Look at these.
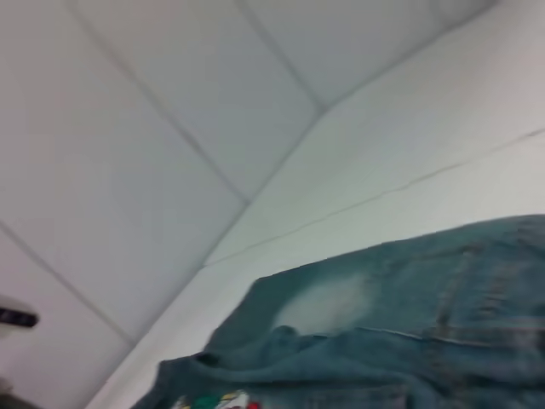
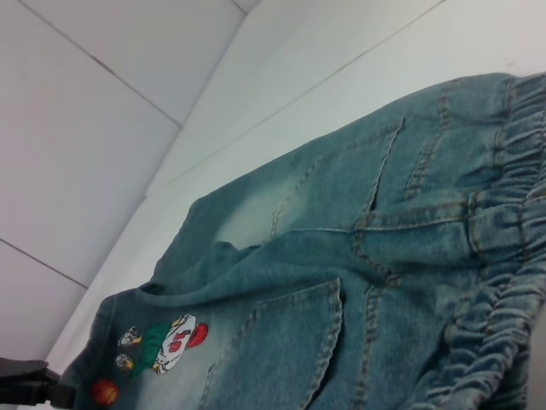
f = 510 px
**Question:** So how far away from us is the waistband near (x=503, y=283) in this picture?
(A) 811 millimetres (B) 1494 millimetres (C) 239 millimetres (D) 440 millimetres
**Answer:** (C)

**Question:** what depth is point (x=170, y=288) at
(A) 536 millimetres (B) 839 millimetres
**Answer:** (A)

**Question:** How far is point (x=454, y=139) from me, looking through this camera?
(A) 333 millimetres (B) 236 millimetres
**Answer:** (A)

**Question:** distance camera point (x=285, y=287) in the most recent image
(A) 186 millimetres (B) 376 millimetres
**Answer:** (B)

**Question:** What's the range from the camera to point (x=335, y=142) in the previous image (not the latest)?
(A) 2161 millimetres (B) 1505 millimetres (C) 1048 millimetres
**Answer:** (C)

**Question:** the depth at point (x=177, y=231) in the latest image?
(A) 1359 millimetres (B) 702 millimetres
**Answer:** (B)

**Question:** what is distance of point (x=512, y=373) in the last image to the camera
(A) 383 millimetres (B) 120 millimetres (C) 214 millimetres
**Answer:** (C)

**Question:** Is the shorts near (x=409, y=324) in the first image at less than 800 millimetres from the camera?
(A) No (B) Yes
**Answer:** (B)

